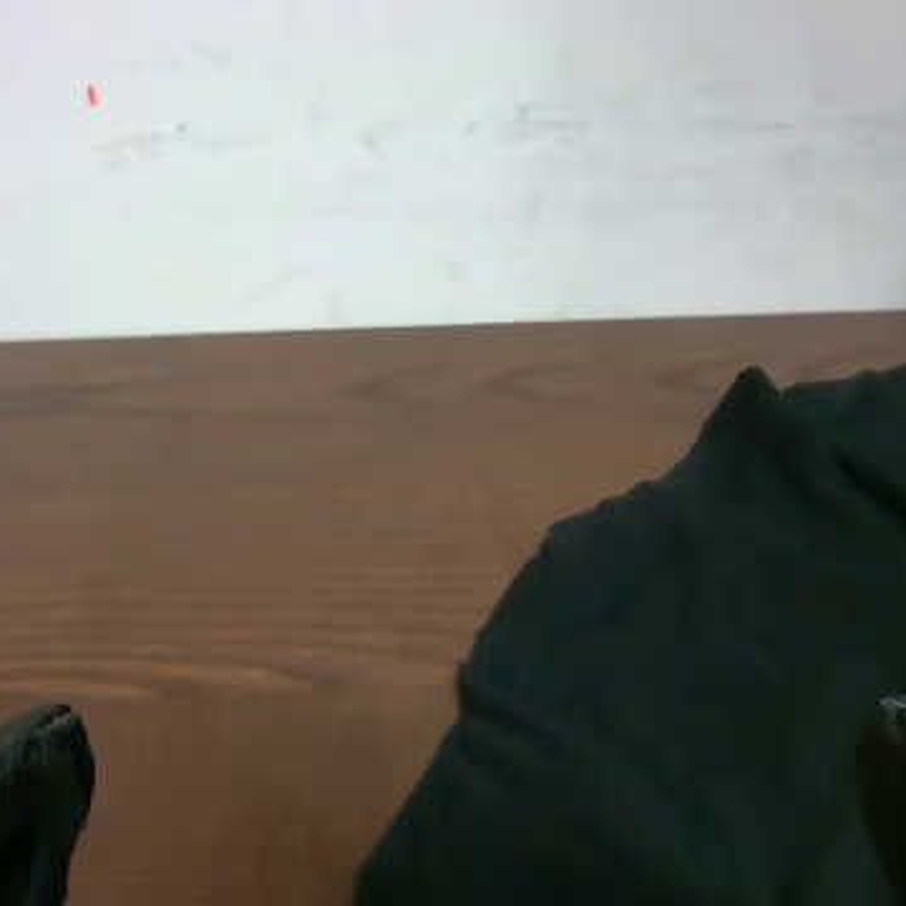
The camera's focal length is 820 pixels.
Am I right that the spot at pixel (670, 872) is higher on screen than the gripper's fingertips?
no

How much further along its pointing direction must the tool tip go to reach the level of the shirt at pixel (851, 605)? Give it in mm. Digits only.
218

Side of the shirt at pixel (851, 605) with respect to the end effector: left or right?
right

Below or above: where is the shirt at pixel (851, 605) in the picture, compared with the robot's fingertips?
above

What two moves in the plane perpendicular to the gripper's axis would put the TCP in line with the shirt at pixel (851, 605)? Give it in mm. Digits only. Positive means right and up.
(161, -142)

